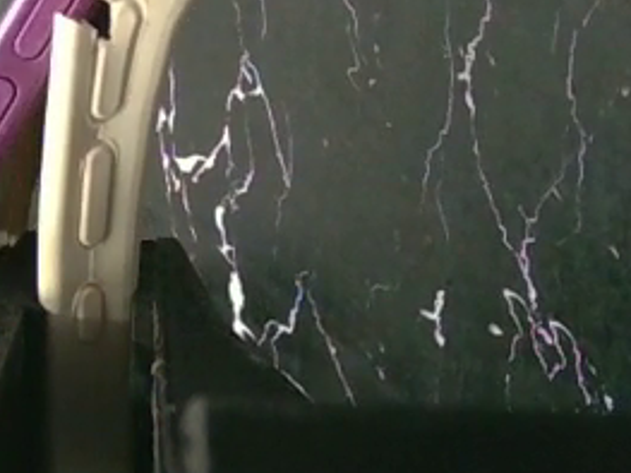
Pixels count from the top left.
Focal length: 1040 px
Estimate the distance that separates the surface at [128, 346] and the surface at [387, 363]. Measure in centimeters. 18 cm
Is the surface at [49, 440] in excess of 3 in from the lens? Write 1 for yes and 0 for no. 1
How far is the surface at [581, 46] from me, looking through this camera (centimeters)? 21 cm
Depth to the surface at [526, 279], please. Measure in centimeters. 24 cm
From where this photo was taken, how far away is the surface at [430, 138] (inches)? 10 in
